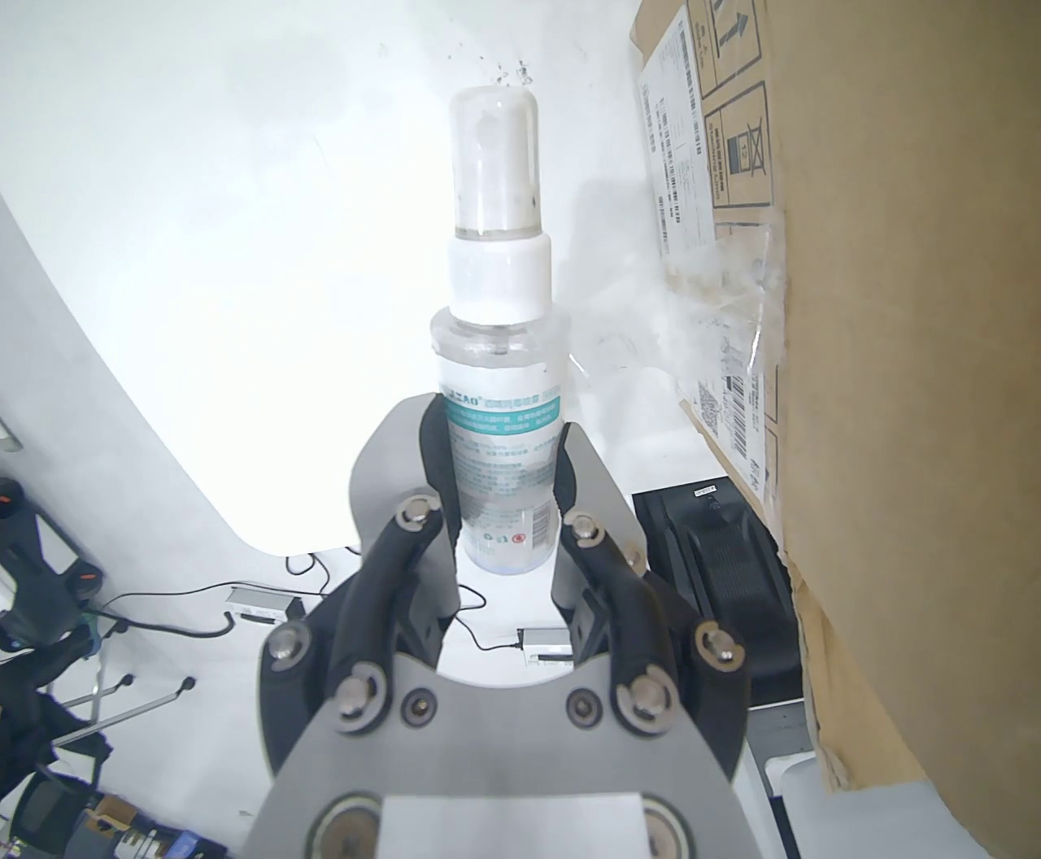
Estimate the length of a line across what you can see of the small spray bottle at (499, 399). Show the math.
Real span ≈ 13.9 cm
Opposite edges: (499, 87), (499, 573)
Span in pixels = 573 − 87 = 486 px
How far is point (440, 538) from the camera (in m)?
0.089
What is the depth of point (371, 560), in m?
0.080
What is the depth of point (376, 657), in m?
0.063
